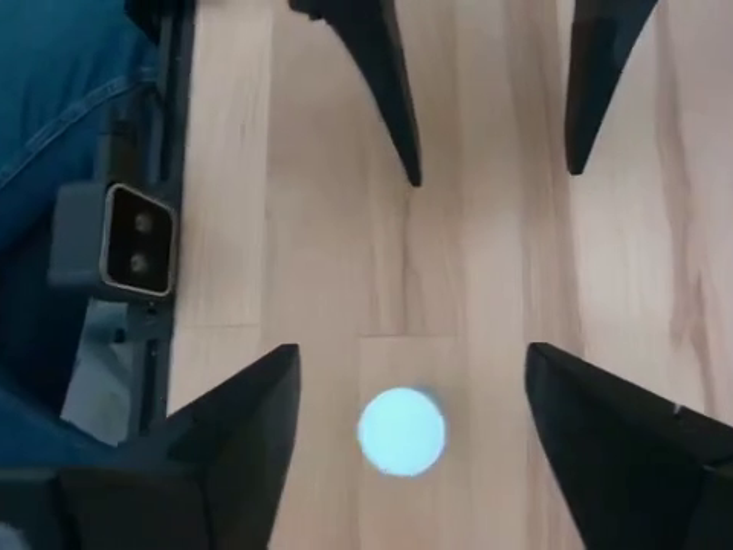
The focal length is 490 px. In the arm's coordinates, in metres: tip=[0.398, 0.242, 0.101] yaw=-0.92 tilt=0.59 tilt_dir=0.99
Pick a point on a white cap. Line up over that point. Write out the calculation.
White cap: at (400, 422)
Where the gripper would land: (442, 366)
Error right in the picture ≈ -0.010 m
Error up in the picture ≈ -0.018 m
Picture right, in the arm's axes = (cos(yaw), sin(yaw)) = (cos(-0.92), sin(-0.92)) = (0.606, -0.796)
Picture up, in the arm's axes = (-sin(yaw), cos(yaw)) = (0.796, 0.606)
Move = error right × picture right + error up × picture up = -0.010 × (0.606, -0.796) + (-0.018) × (0.796, 0.606) = (-0.020, -0.003) m
Goal = tip + move = (0.398, 0.242) + (-0.020, -0.003) = (0.378, 0.239) m
Length of the move = √((-0.020)² + (-0.003)²) = 0.02022 m
Lined up already (within 0.02 m)? 0.02022 ≥ 0.02, so no
